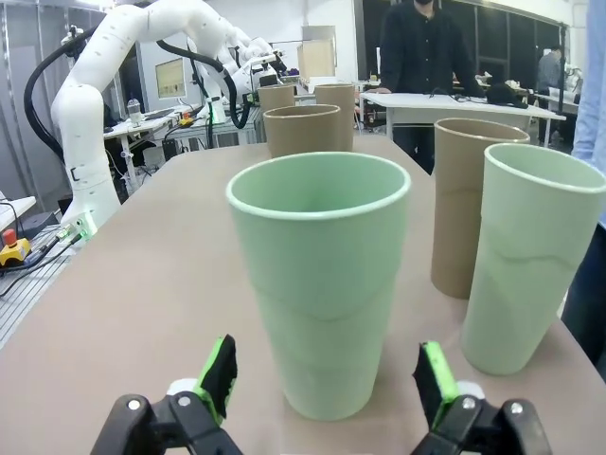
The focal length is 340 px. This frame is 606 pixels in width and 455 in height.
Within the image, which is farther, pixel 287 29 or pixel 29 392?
pixel 287 29

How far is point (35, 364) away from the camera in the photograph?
0.253m

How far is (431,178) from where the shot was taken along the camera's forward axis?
58.8cm

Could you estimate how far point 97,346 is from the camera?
0.282 m

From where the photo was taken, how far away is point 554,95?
2772 mm

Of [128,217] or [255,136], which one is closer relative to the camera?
[128,217]

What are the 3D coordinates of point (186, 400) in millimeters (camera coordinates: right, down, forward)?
(-34, 46, 86)

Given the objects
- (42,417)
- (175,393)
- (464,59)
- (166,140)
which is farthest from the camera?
(166,140)

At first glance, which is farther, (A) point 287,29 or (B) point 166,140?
(A) point 287,29

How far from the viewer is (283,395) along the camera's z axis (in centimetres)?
23.2

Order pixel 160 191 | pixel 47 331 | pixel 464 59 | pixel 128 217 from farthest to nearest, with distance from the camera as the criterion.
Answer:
pixel 464 59 > pixel 160 191 > pixel 128 217 > pixel 47 331

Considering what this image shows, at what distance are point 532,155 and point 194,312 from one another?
32.9 cm

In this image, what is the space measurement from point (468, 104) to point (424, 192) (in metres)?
1.320

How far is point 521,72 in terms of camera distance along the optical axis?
4545 millimetres

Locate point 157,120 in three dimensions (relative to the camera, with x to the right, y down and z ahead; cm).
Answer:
(-113.2, -92.3, 234.2)

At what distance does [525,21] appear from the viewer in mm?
4061

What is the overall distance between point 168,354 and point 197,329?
0.125 ft

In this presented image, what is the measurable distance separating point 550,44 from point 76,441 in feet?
23.080

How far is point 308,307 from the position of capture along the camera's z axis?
15.0 cm

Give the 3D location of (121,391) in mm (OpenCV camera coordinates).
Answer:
(-153, 126, 236)

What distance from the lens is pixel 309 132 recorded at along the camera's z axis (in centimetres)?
33.7

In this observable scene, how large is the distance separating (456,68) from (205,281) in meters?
2.220

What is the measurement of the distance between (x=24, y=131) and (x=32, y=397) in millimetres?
3863
